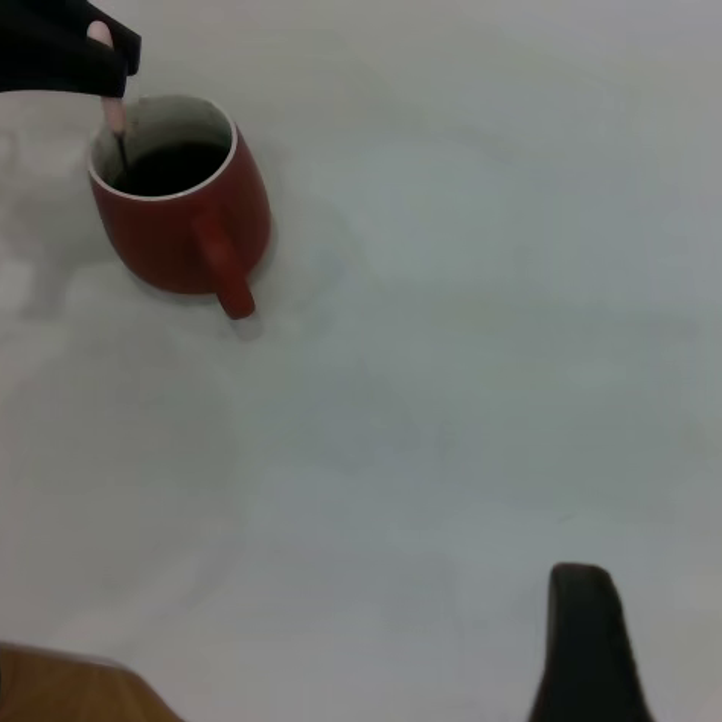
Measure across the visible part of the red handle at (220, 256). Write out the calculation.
Physical span ≈ 6.3 cm
Edges: (203, 213), (244, 317)
Span in pixels = √((244 - 203)² + (317 - 213)²) = 112 px
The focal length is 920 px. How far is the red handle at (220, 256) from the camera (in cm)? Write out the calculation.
Distance = focal length · physical span / span in pixels = 920 · 6.3 / 112 = 51.8 cm
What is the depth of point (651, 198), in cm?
60.7
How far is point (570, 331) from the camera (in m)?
0.556
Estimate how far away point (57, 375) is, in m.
0.536
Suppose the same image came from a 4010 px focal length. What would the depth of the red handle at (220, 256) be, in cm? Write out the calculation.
Distance = focal length · physical span / span in pixels = 4010 · 6.3 / 112 = 225.6 cm
